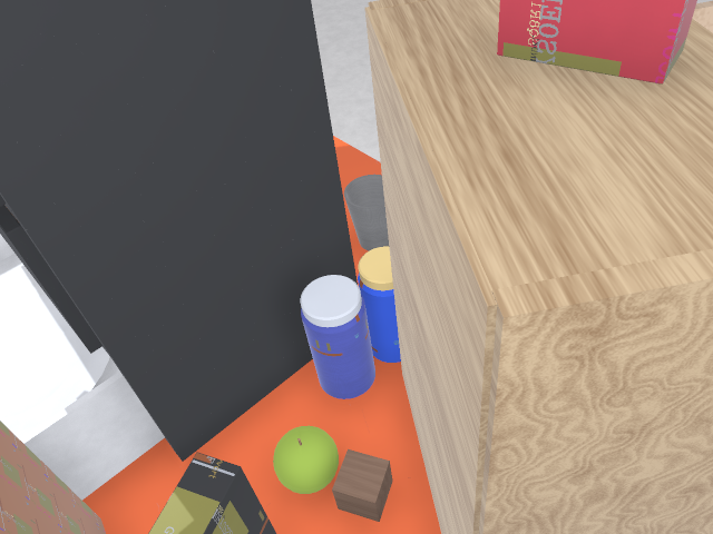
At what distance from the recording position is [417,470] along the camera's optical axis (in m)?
0.621

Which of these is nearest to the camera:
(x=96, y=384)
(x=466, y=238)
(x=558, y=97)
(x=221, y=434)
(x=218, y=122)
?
(x=466, y=238)

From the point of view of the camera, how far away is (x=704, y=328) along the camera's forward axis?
8.87 inches

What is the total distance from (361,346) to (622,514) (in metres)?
0.328

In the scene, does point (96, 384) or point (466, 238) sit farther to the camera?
point (96, 384)

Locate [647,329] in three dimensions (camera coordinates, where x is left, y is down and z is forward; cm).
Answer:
(-10.8, 2.3, 22.0)

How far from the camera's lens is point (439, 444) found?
1.457 ft

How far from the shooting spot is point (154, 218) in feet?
1.587

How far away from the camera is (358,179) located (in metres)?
0.837

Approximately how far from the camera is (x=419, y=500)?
59.9cm

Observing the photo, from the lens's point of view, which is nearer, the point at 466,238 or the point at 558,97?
the point at 466,238

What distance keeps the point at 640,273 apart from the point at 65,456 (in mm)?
560

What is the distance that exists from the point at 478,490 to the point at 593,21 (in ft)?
0.801

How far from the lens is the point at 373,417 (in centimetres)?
67.0

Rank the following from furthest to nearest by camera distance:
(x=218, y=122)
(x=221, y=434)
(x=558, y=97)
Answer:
(x=221, y=434) > (x=218, y=122) > (x=558, y=97)

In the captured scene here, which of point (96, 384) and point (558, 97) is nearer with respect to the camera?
point (558, 97)

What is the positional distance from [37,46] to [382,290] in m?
0.381

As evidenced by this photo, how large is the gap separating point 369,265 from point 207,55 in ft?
0.907

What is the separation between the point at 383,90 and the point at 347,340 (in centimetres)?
29.8

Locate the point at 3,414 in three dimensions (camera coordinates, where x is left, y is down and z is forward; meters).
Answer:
(0.415, 0.174, 0.701)

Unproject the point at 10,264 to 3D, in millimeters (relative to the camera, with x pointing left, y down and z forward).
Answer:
(524, -4, 902)

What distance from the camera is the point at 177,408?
612 mm

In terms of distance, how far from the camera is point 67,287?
46.0 cm
